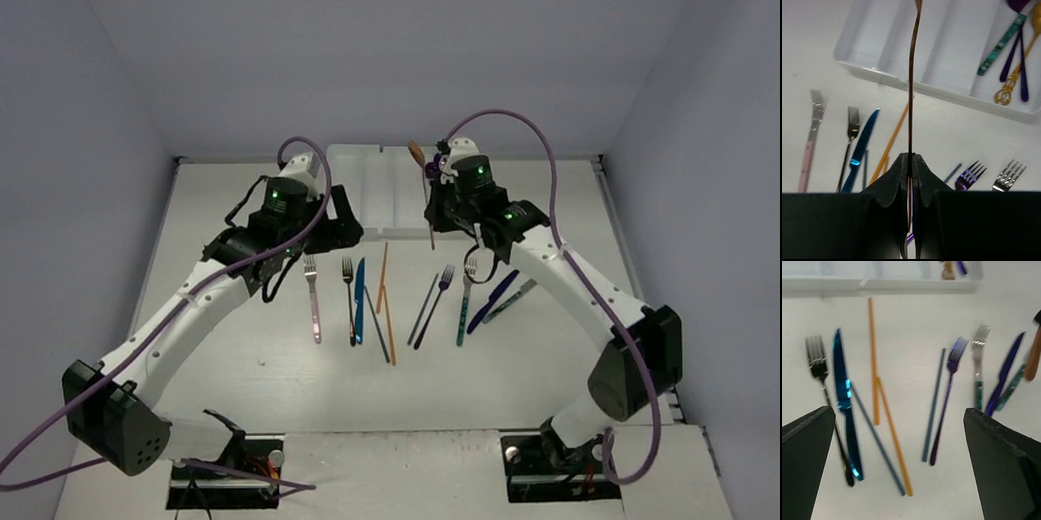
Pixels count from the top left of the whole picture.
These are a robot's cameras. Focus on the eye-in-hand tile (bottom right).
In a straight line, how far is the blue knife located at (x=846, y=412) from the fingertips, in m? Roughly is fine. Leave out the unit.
0.23
